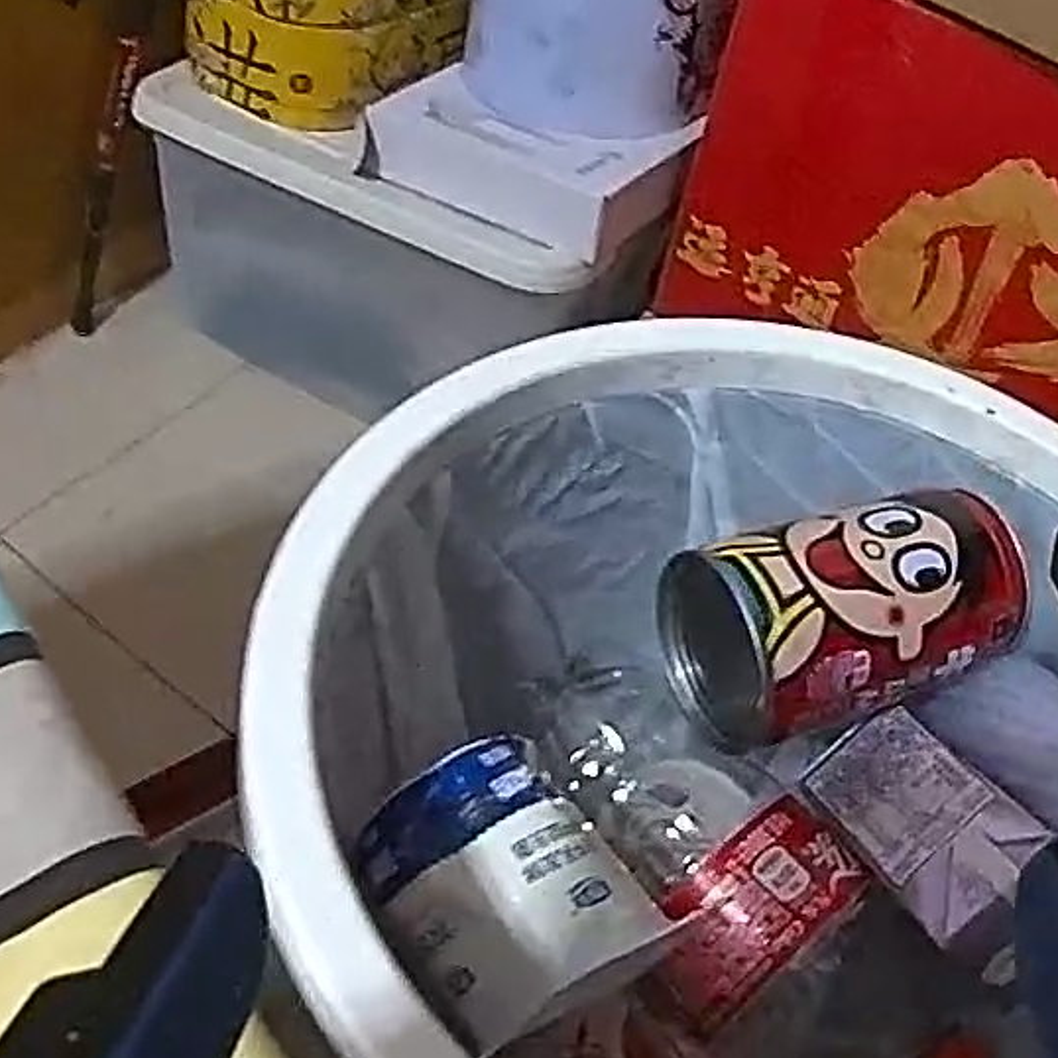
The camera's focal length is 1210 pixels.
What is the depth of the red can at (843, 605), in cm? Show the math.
Real size: about 4.7 cm
Edge pixels: (818, 515), (873, 710)
Size in the image = sqrt((873 - 818)^2 + (710 - 515)^2) = 203 px
Depth = focal length * real size / size in the image = 1210 * 4.7 / 203 = 28.0 cm
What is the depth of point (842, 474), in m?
0.322
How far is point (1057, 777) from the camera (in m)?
0.271
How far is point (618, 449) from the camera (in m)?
0.306
